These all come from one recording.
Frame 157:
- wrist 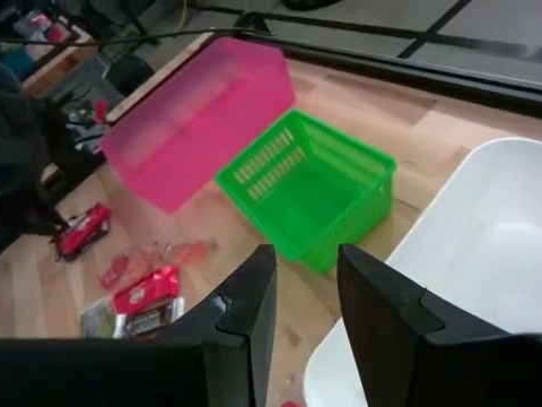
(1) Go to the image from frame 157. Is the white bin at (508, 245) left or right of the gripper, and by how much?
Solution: 0.148 m right
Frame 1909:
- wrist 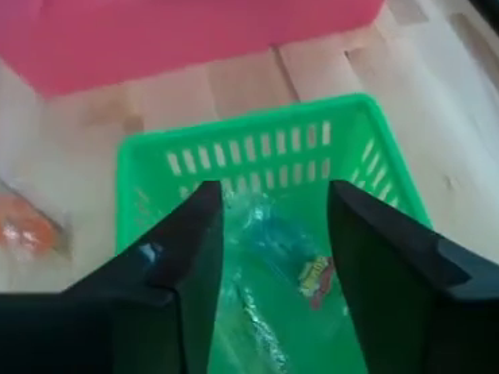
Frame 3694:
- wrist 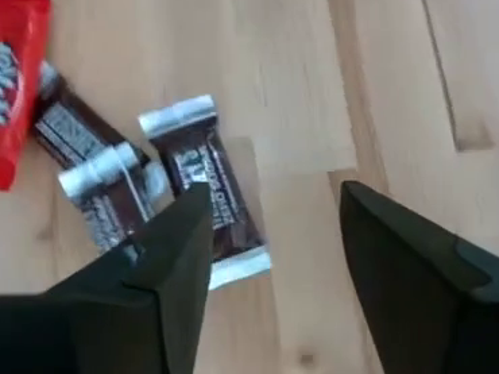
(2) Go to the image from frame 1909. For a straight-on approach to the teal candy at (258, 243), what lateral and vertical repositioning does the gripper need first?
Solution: 0.005 m left, then 0.066 m down
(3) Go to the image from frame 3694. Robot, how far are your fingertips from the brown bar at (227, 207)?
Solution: 0.074 m
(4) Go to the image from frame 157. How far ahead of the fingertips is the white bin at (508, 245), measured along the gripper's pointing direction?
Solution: 0.133 m
